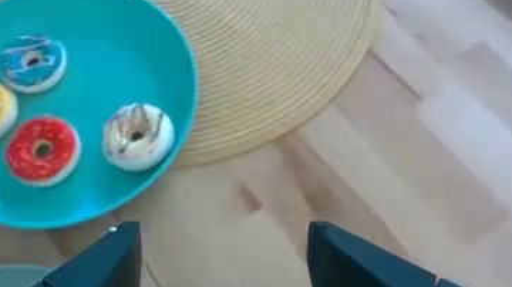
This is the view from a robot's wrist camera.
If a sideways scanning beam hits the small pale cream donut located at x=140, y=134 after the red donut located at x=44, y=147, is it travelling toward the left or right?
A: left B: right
B

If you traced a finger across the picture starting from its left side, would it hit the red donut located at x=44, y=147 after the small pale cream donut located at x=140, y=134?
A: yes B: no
B

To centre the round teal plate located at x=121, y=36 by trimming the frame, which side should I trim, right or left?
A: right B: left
A

